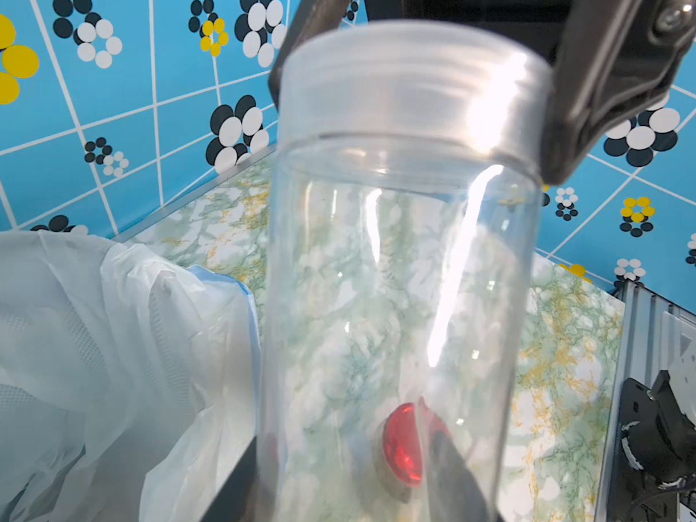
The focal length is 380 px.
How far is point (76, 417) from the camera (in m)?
0.372
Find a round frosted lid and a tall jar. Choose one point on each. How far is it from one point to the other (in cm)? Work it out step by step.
Round frosted lid: pixel (410, 78), depth ≈ 5.9 cm
Tall jar: pixel (417, 311), depth ≈ 6.2 cm
Gap in the image plane ≈ 3.4 cm
Depth gap = 6.2 − 5.9 = 0.3 cm
Straight-line distance = √(gap in the image plane² + depth gap²) = √(3.4² + 0.3²) = 3.4 cm
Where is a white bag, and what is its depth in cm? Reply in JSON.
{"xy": [0, 370], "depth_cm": 29.5}
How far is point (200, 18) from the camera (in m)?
0.571
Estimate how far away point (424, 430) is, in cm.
6.2
